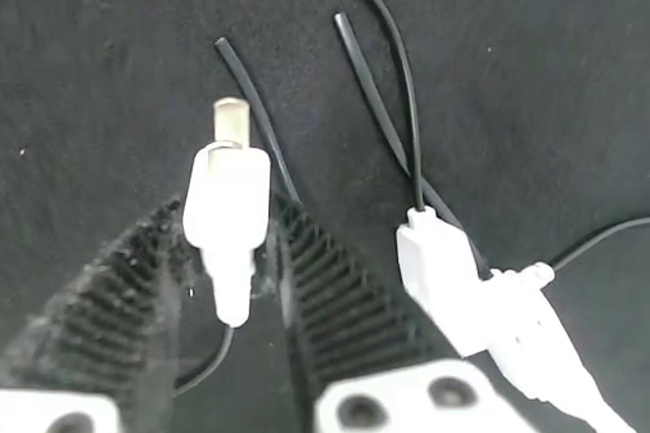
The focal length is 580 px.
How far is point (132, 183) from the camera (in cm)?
20.4
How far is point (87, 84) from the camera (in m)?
0.194
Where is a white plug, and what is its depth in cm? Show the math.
Location: (226, 197)
Opposite edges: (186, 204), (268, 218)
Size in the image = sqrt((268 - 186)^2 + (218 - 204)^2) = 83 px
Actual size: about 1.7 cm
Distance = focal length * actual size / size in the image = 580 * 1.7 / 83 = 11.9 cm
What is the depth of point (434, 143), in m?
0.233
